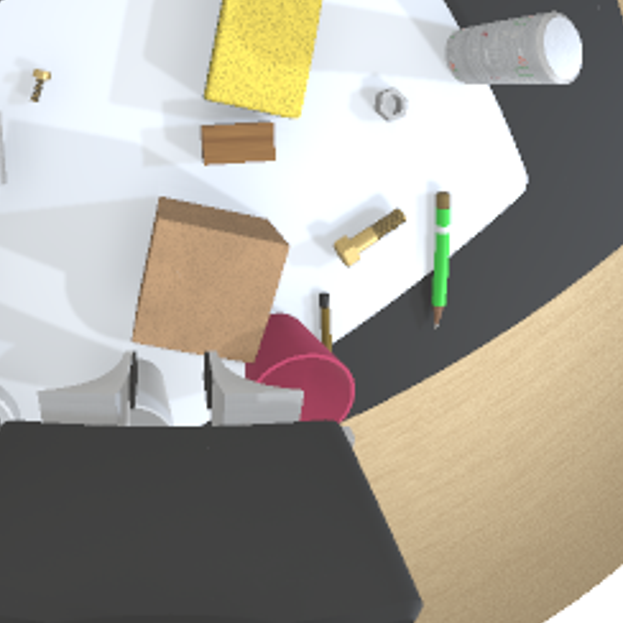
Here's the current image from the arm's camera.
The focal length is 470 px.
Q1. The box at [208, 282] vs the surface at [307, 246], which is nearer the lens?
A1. The box at [208, 282]

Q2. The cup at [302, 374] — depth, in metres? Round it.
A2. About 0.45 m

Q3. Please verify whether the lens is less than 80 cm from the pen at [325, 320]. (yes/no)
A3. Yes

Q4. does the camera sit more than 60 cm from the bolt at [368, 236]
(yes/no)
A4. No

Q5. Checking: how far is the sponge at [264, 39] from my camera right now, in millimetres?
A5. About 305 mm

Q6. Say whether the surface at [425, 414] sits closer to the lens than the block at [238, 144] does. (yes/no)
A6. No

